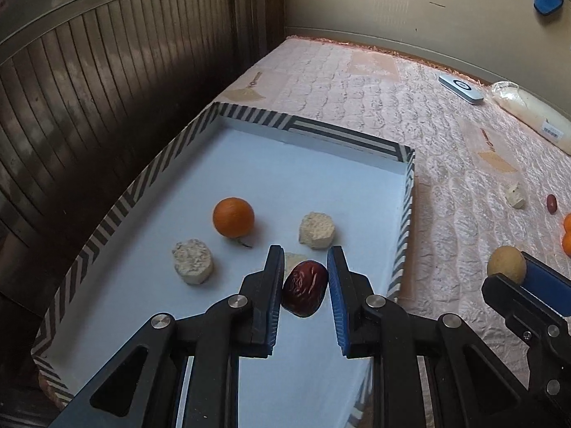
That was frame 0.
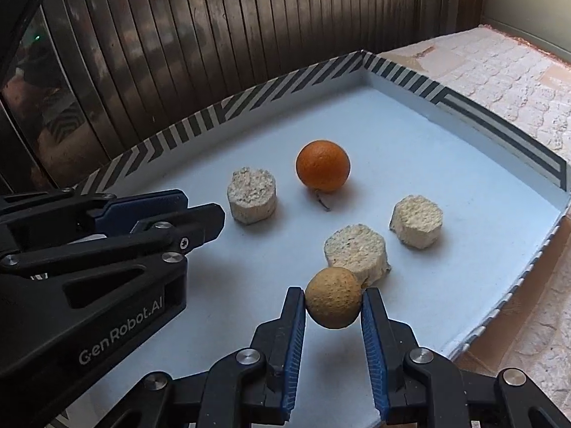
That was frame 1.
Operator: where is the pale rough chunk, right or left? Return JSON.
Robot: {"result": "right"}
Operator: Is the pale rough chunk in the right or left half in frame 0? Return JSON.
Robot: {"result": "left"}
